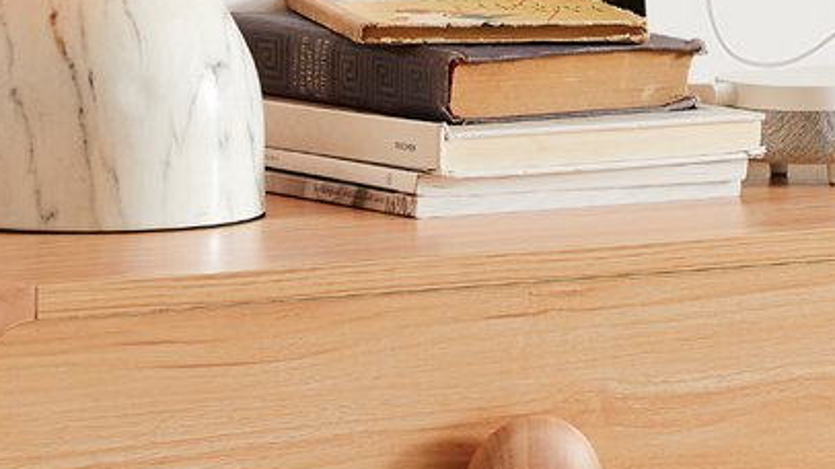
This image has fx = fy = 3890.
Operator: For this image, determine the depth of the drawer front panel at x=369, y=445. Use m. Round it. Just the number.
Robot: 1.43
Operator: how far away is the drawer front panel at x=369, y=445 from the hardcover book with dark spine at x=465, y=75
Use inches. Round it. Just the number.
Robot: 8
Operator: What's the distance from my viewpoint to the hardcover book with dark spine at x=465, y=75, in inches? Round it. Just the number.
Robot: 62
